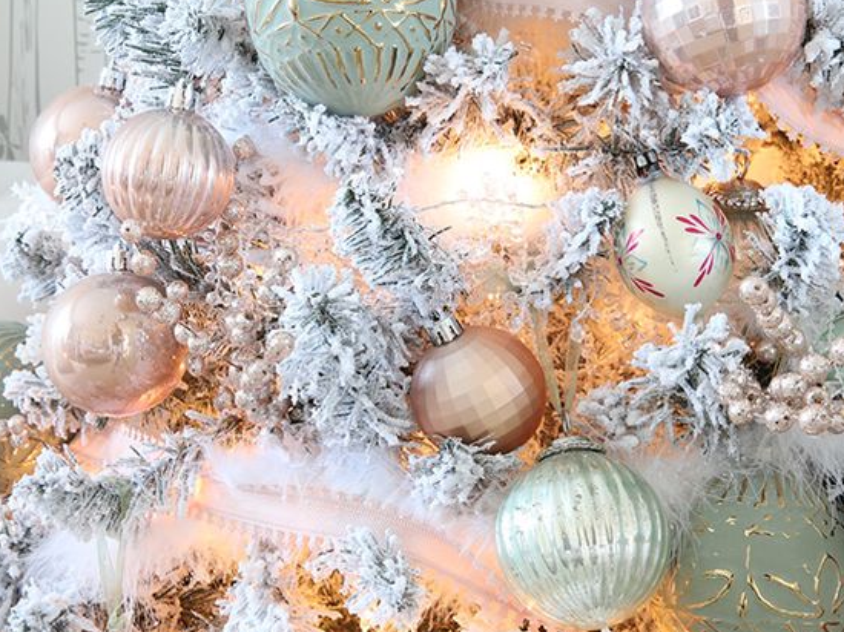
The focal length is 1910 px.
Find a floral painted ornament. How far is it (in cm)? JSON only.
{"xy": [674, 246], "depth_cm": 108.7}
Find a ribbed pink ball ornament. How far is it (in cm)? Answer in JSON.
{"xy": [168, 172], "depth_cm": 112.2}
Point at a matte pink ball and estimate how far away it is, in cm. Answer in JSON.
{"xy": [109, 347], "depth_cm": 115.3}
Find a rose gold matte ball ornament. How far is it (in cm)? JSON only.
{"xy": [723, 11], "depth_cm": 108.2}
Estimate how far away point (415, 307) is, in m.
1.13
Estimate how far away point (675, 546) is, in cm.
110.6
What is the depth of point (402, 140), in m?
1.16
